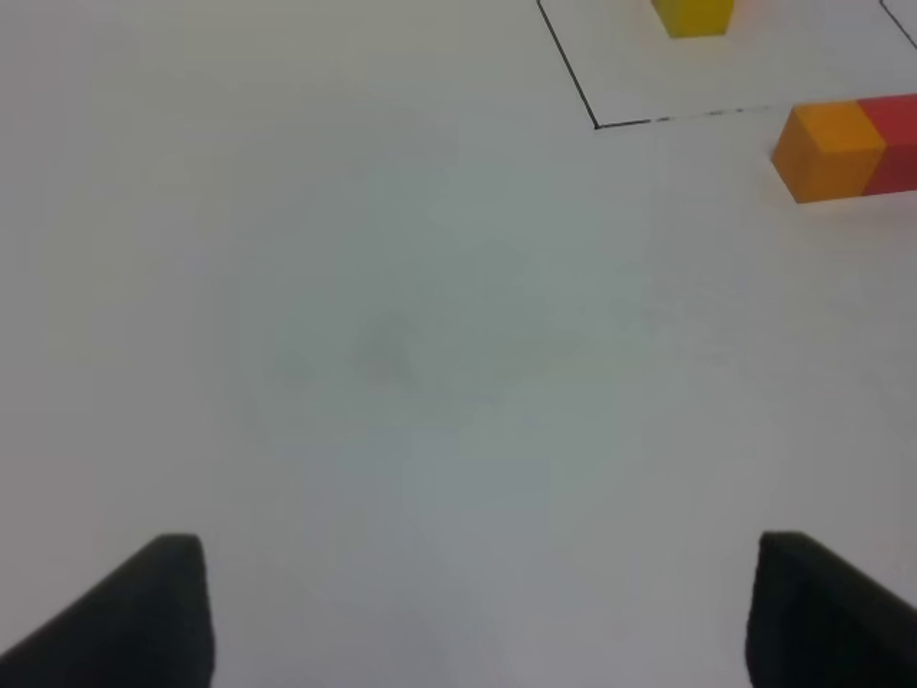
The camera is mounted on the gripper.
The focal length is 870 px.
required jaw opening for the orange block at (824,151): 60 mm
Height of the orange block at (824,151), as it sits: 37 mm
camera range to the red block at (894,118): 475 mm
